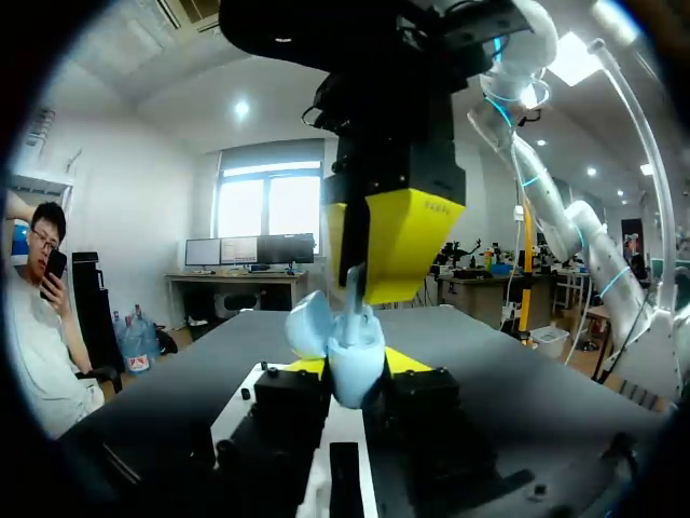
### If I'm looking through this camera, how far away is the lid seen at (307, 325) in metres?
approximately 0.09 meters

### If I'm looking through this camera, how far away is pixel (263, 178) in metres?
approximately 2.78 meters

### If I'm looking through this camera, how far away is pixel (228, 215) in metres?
approximately 2.75 meters

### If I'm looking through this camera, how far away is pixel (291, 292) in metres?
approximately 2.07 meters

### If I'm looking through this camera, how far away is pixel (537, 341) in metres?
approximately 1.17 meters

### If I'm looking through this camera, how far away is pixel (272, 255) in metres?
approximately 2.41 meters

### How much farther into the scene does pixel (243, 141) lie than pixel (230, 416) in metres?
approximately 2.33 meters

